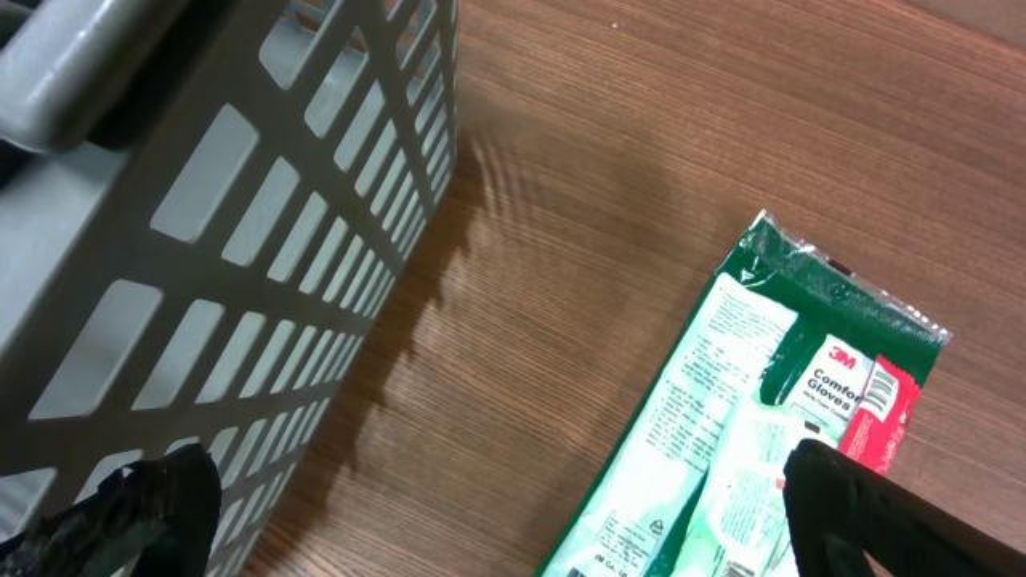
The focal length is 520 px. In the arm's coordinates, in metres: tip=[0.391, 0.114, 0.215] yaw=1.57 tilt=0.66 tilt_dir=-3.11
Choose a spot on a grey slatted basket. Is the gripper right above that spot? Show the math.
Grey slatted basket: at (191, 241)
Spot straight below the gripper: (520, 421)
Offset right in the image ≈ -0.072 m
Offset up in the image ≈ 0.047 m
Image right, in the arm's axes = (cos(yaw), sin(yaw)) = (cos(1.57), sin(1.57)) = (0.001, 1.000)
Image up, in the arm's axes = (-sin(yaw), cos(yaw)) = (-1.000, 0.001)
Move = offset right · image right + offset up · image up = -0.072 · (0.001, 1.000) + 0.047 · (-1.000, 0.001) = (-0.047, -0.072) m
Goal = tip + move = (0.391, 0.114) + (-0.047, -0.072) = (0.344, 0.042) m
Distance to move = √((-0.047)² + (-0.072)²) = 0.086 m
Lined up (within 0.02 m)? 0.086 ≥ 0.02, so no
